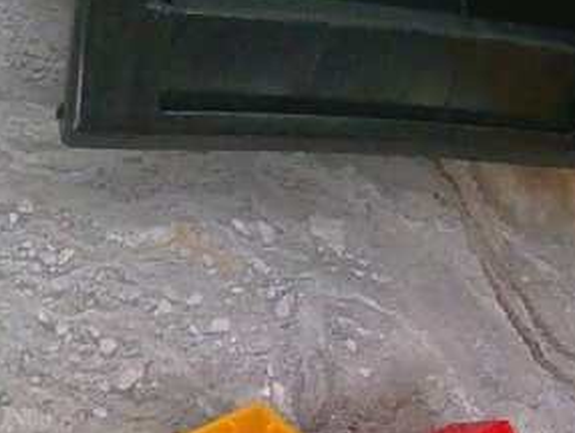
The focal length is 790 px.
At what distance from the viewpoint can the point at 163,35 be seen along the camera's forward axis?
13.1 cm

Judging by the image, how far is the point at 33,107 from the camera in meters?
0.162

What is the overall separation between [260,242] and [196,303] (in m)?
0.021

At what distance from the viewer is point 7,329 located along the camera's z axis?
0.148m

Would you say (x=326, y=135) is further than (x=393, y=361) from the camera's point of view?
No

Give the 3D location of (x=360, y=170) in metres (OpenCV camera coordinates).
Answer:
(0.017, -0.011, 0.192)

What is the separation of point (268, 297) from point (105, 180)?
0.043m

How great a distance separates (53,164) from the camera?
0.161m

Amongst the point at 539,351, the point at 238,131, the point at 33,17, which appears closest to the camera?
the point at 238,131

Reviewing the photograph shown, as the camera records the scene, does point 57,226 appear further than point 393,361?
No

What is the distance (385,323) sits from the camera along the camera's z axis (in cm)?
18.4

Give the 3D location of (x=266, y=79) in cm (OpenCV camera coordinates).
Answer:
(-0.4, -2.4, 14.5)

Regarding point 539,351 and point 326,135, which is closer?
point 326,135

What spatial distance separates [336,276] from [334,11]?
0.062 meters

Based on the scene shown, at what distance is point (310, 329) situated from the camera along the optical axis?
0.575 ft

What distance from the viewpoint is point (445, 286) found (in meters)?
0.194

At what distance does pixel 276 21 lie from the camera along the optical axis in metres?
0.139

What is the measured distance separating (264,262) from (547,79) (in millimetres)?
69

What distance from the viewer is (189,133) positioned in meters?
0.143

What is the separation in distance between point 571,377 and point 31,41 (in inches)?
5.99

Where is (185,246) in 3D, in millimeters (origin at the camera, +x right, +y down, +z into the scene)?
(-22, 7, 168)

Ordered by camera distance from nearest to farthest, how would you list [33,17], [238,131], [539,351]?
1. [238,131]
2. [33,17]
3. [539,351]
